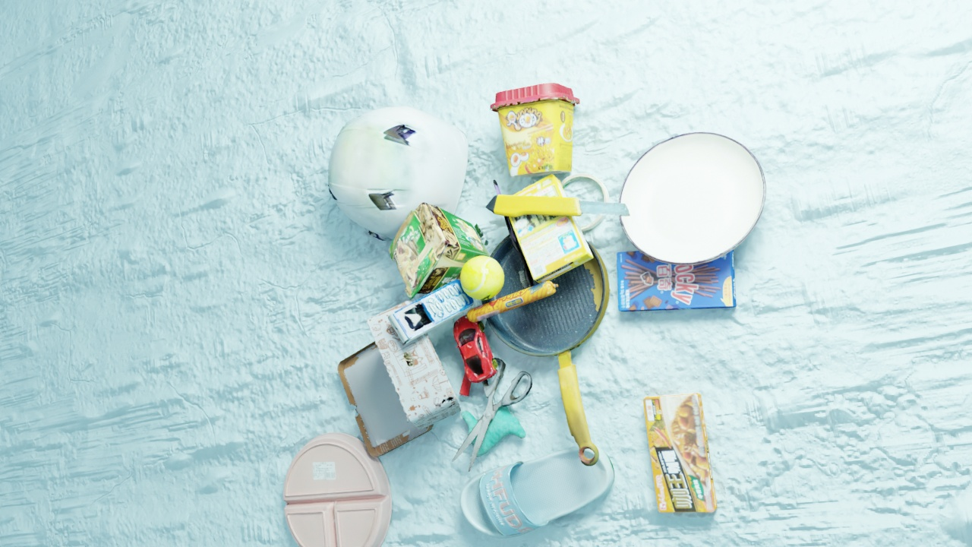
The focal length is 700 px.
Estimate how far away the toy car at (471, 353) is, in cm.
107.5
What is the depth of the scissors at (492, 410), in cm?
105.0
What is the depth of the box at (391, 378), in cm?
111.6
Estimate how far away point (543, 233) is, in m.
0.990
